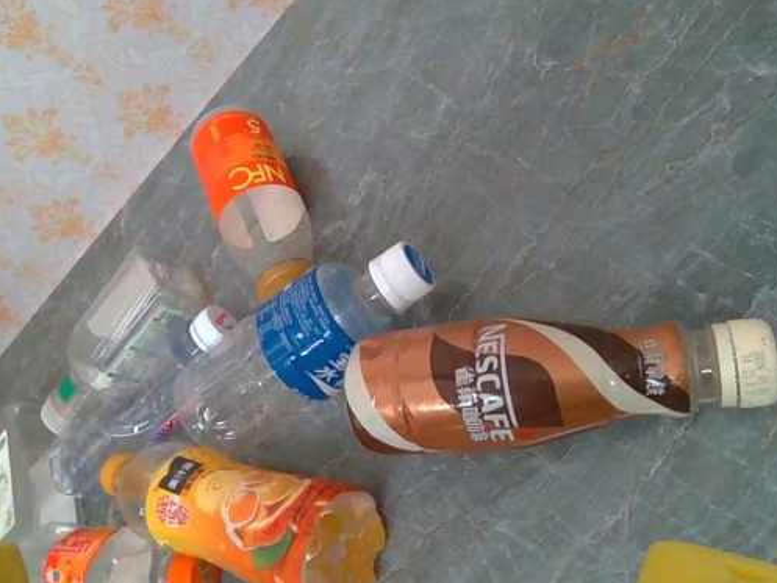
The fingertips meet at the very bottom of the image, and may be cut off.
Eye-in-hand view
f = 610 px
Prompt: In which direction and by how much should the end effector translate sideways to align with the brown Nescafe bottle near x=527, y=385?
A) left by 3.0 inches
B) right by 3.0 inches
Response: B

Prompt: How far ahead of the fingertips, along the approach axis, is the blue-labelled bottle near x=293, y=346?
A) 13.7 inches
B) 8.3 inches
Response: B

Prompt: Left of the end effector or right of it, where's the blue-labelled bottle near x=293, y=346?
A) left
B) right
Response: A

Prompt: How far off are the gripper fingertips from the orange juice bottle near x=261, y=525?
A) 8.2 inches
B) 15.2 inches
Response: A

Prompt: How far forward must the end effector still travel before its fingertips draw level with the brown Nescafe bottle near x=527, y=385?
A) 18.2 inches
B) 5.4 inches
C) 8.1 inches
D) 12.1 inches
Response: B

